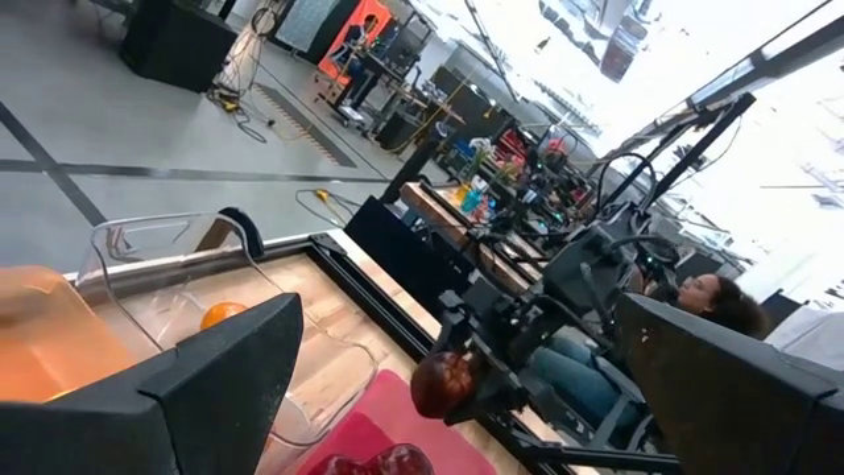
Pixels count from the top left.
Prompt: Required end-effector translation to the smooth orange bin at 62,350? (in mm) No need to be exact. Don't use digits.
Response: Three hundred two millimetres left, one hundred forty-three millimetres down and one hundred ninety-two millimetres forward.

